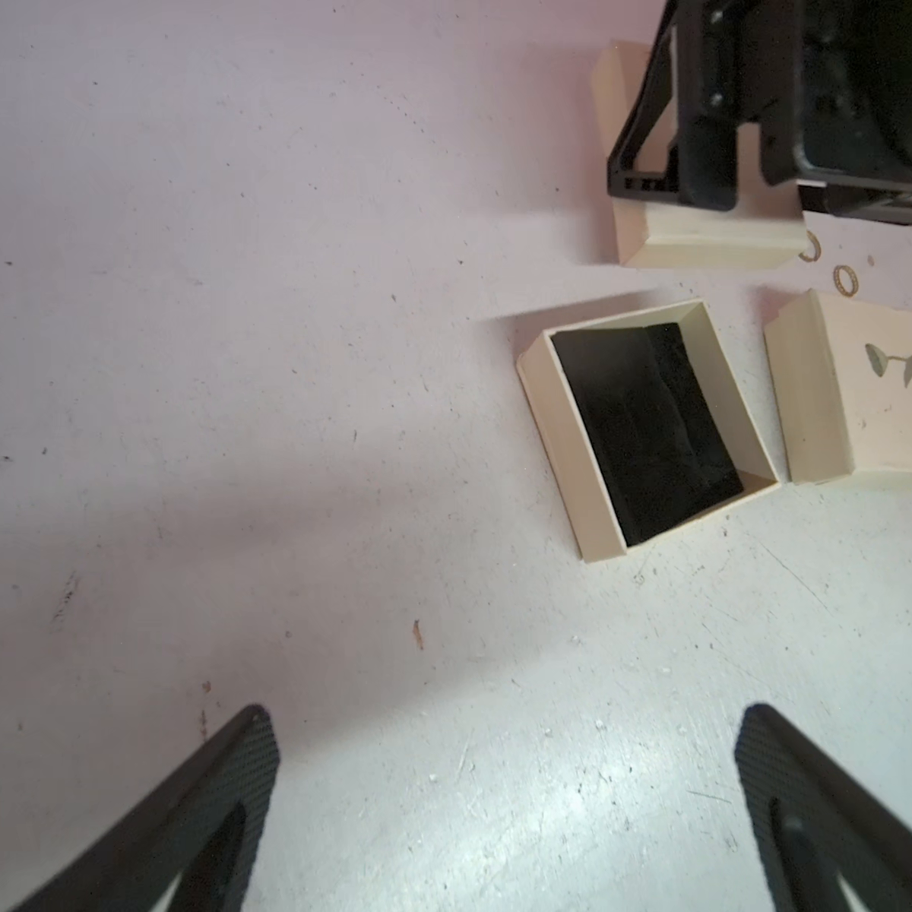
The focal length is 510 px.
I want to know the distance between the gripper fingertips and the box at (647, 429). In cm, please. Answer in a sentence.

From the fingertips, the distance to the box at (647, 429) comes to 14.6 centimeters.

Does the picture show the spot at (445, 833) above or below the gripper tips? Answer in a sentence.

The spot at (445, 833) appears below the gripper tips in the picture.

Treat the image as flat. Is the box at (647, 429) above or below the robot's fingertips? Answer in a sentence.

In the image, the box at (647, 429) is above the robot's fingertips.

